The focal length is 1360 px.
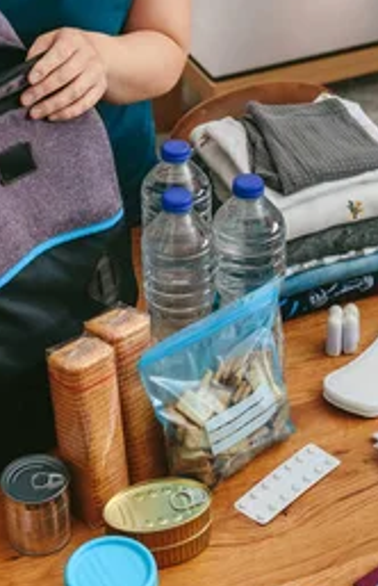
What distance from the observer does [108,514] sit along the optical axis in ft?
3.88

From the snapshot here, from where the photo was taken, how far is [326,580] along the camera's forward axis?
3.82 ft

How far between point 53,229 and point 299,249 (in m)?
0.29

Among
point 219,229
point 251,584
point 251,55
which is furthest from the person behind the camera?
point 251,55

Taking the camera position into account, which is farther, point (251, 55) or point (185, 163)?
point (251, 55)

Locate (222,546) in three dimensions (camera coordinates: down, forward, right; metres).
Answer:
(0.22, 1.20, 0.03)

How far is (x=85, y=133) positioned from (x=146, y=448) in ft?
0.98

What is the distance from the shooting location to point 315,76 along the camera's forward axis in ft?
9.58

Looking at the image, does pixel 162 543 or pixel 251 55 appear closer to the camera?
pixel 162 543

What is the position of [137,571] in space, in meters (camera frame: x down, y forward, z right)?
(0.23, 1.13, -0.04)

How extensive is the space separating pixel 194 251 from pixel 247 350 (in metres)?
0.12

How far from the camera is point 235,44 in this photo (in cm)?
296

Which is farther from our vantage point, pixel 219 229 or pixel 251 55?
pixel 251 55

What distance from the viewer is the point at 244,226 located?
1.36 metres

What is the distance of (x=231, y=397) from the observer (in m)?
1.24

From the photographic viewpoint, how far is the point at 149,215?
149 centimetres

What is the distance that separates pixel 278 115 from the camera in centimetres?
151

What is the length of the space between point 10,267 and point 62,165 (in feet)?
0.38

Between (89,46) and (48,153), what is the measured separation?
13 cm

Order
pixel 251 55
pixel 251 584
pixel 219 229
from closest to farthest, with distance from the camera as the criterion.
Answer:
1. pixel 251 584
2. pixel 219 229
3. pixel 251 55

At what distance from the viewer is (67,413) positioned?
3.84ft

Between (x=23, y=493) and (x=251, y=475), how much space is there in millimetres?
225

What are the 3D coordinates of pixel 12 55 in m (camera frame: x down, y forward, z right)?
(-0.23, 1.29, -0.17)
